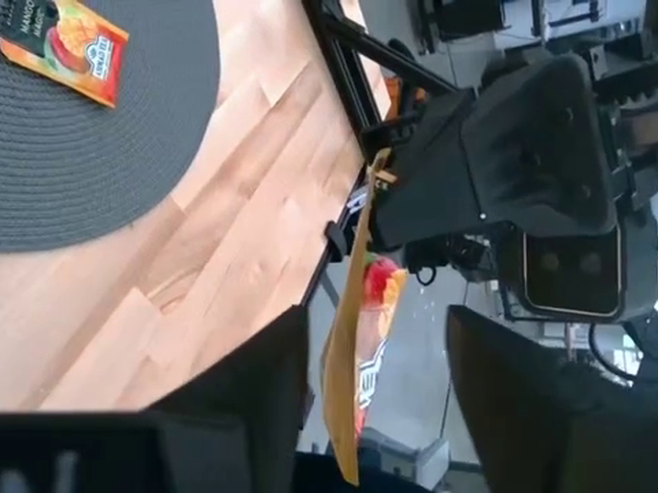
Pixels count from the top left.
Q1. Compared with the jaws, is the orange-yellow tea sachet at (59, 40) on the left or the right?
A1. Left

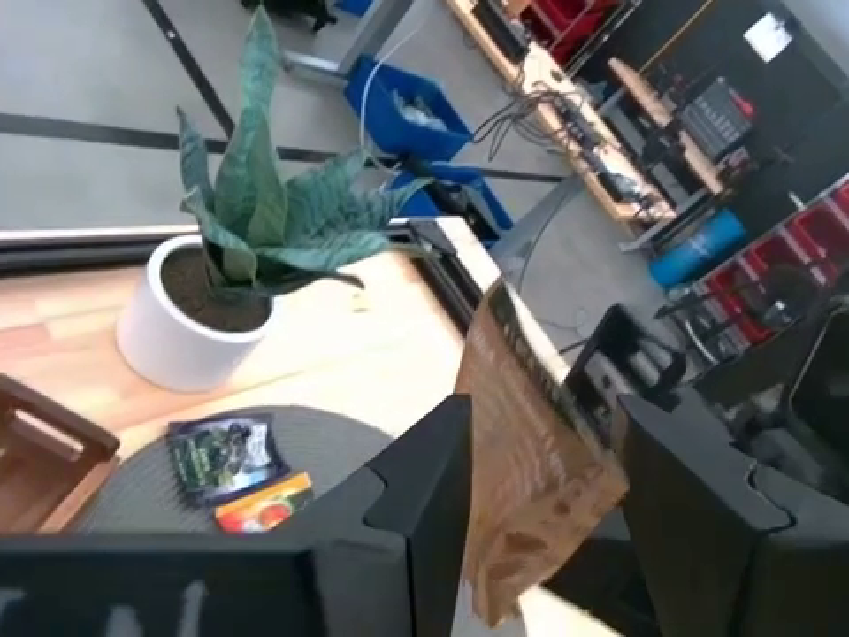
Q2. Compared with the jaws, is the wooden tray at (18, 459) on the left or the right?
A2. Left

